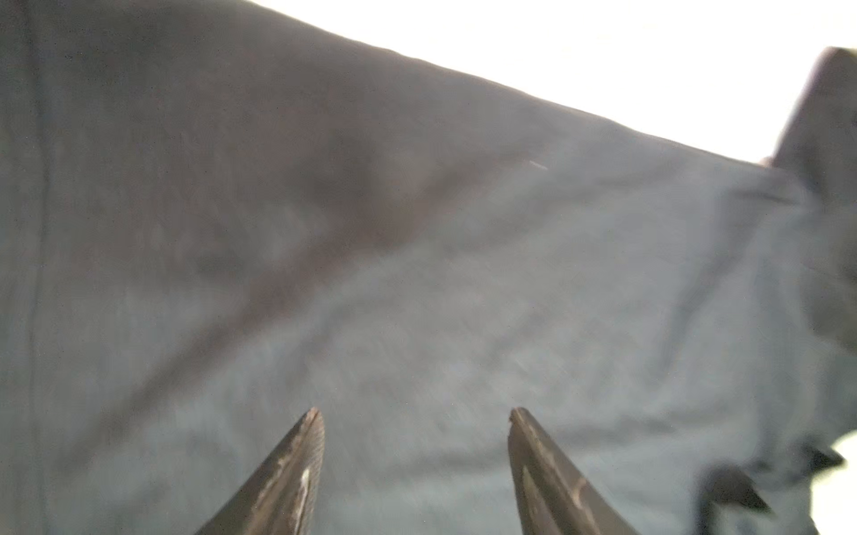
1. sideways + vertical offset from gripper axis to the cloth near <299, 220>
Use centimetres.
The gripper should go 4.9 centimetres to the left and 4.4 centimetres up.
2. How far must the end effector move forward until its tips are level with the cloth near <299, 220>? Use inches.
Approx. 2.4 inches.
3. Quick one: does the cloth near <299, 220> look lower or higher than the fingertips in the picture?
In the picture, the cloth near <299, 220> appears higher than the fingertips.
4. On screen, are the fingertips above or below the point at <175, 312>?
The fingertips appear below the point at <175, 312> in the camera image.
